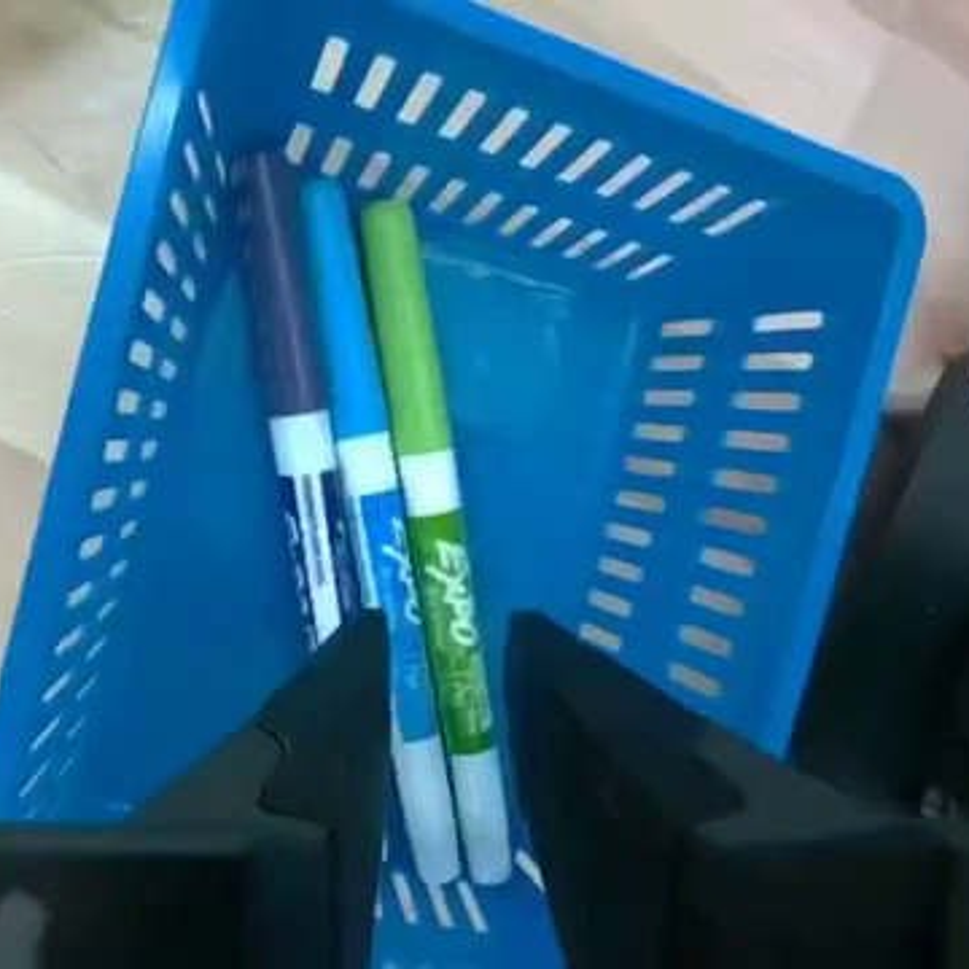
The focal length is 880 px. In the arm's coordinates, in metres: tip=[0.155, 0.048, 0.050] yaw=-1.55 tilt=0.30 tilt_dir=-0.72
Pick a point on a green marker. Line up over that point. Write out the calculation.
Green marker: at (423, 461)
Where the gripper would land: (361, 551)
Gap right in the picture ≈ 0.012 m
Gap up in the picture ≈ 0.016 m
Picture right, in the arm's axes = (cos(yaw), sin(yaw)) = (cos(-1.55), sin(-1.55)) = (0.021, -1.000)
Picture up, in the arm's axes = (-sin(yaw), cos(yaw)) = (1.000, 0.021)
Move = gap right * picture right + gap up * picture up = 0.012 * (0.021, -1.000) + 0.016 * (1.000, 0.021) = (0.016, -0.012) m
New position = tip + move = (0.155, 0.048) + (0.016, -0.012) = (0.171, 0.036) m
Length of the move = sqrt(0.016^2 + (-0.012)^2) = 0.02000 m
Lined up before the move (within 0.02 m)? 0.02000 >= 0.02, so no
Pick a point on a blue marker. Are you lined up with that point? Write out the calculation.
Blue marker: at (359, 485)
Where the gripper would land: (361, 551)
Gap right in the picture ≈ 0.000 m
Gap up in the picture ≈ 0.012 m
Picture right, in the arm's axes = (cos(yaw), sin(yaw)) = (cos(-1.55), sin(-1.55)) = (0.021, -1.000)
Picture up, in the arm's axes = (-sin(yaw), cos(yaw)) = (1.000, 0.021)
Move = gap right * picture right + gap up * picture up = 0.000 * (0.021, -1.000) + 0.012 * (1.000, 0.021) = (0.012, 0.000) m
New position = tip + move = (0.155, 0.048) + (0.012, 0.000) = (0.167, 0.048) m
Length of the move = sqrt(0.012^2 + 0.000^2) = 0.012 m
Lined up (within 0.02 m)? 0.012 < 0.02, so yes
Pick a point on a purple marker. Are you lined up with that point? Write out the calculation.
Purple marker: at (289, 405)
Where the gripper would land: (361, 551)
Gap right in the picture ≈ -0.012 m
Gap up in the picture ≈ 0.026 m
Picture right, in the arm's axes = (cos(yaw), sin(yaw)) = (cos(-1.55), sin(-1.55)) = (0.021, -1.000)
Picture up, in the arm's axes = (-sin(yaw), cos(yaw)) = (1.000, 0.021)
Move = gap right * picture right + gap up * picture up = -0.012 * (0.021, -1.000) + 0.026 * (1.000, 0.021) = (0.026, 0.013) m
New position = tip + move = (0.155, 0.048) + (0.026, 0.013) = (0.181, 0.061) m
Length of the move = sqrt(0.026^2 + 0.013^2) = 0.029 m
Lined up (within 0.02 m)? 0.029 >= 0.02, so no
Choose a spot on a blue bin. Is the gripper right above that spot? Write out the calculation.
Blue bin: at (760, 429)
Where the gripper would land: (361, 551)
Gap right in the picture ≈ 0.064 m
Gap up in the picture ≈ 0.023 m
Picture right, in the arm's axes = (cos(yaw), sin(yaw)) = (cos(-1.55), sin(-1.55)) = (0.021, -1.000)
Picture up, in the arm's axes = (-sin(yaw), cos(yaw)) = (1.000, 0.021)
Move = gap right * picture right + gap up * picture up = 0.064 * (0.021, -1.000) + 0.023 * (1.000, 0.021) = (0.024, -0.064) m
New position = tip + move = (0.155, 0.048) + (0.024, -0.064) = (0.179, -0.016) m
Length of the move = sqrt(0.024^2 + (-0.064)^2) = 0.068 m
Lined up (within 0.02 m)? 0.068 >= 0.02, so no
